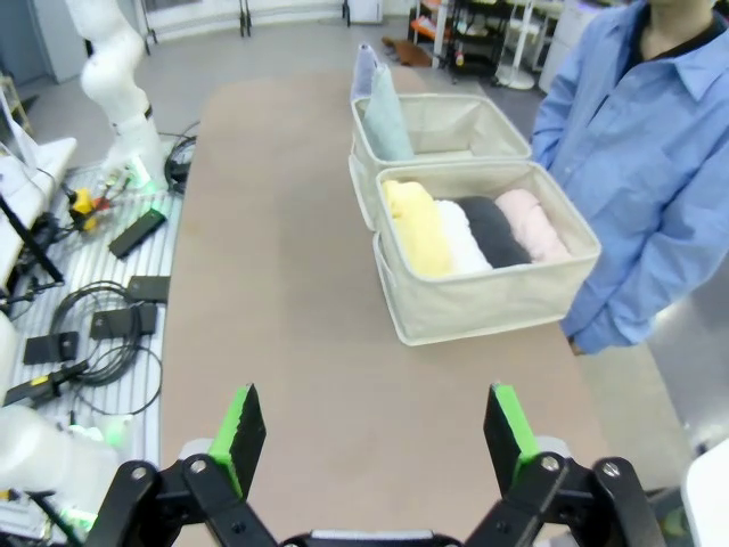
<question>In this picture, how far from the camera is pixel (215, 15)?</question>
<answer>Roughly 138.9 inches.</answer>
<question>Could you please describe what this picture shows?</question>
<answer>A robot gripper faces a brown tabletop holding two cream fabric bins with folded or rolled cloths in them, while a person in a blue shirt stands to the right and a white robot arm and cables are on the left.</answer>
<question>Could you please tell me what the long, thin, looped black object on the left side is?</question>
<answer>It appears to be a coiled black cable.</answer>
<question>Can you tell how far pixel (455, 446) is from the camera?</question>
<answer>Roughly 19.3 inches.</answer>
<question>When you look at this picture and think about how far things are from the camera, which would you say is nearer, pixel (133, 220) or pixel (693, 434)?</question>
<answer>Pixel (133, 220).</answer>
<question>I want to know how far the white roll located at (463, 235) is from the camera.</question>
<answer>Roughly 23.3 inches.</answer>
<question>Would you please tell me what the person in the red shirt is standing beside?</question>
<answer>The person's shirt is actually blue, and they are standing beside the table with the fabric bins.</answer>
